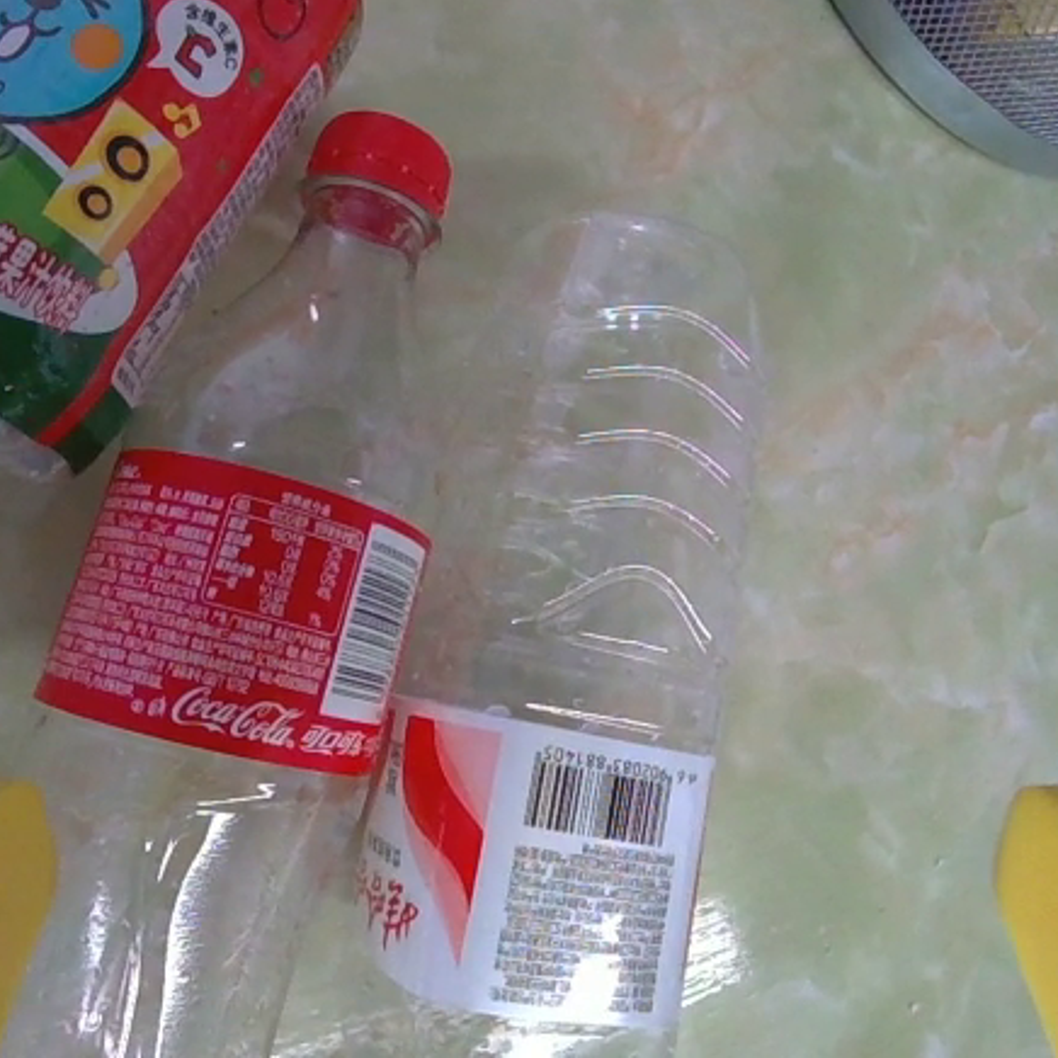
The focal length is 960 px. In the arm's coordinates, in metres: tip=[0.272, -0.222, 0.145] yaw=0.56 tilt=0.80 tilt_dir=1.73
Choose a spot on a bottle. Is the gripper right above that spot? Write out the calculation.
Bottle: at (224, 656)
Where the gripper would land: (360, 733)
Offset right in the picture ≈ -0.023 m
Offset up in the picture ≈ 0.012 m
Picture right, in the arm's axes = (cos(yaw), sin(yaw)) = (cos(0.56), sin(0.56)) = (0.847, 0.531)
Picture up, in the arm's axes = (-sin(yaw), cos(yaw)) = (-0.531, 0.847)
Move = offset right × picture right + offset up × picture up = -0.023 × (0.847, 0.531) + 0.012 × (-0.531, 0.847) = (-0.026, -0.002) m
Goal = tip + move = (0.272, -0.222) + (-0.026, -0.002) = (0.246, -0.224) m
Length of the move = √((-0.026)² + (-0.002)²) = 0.026 m
Lined up (within 0.02 m)? 0.026 ≥ 0.02, so no
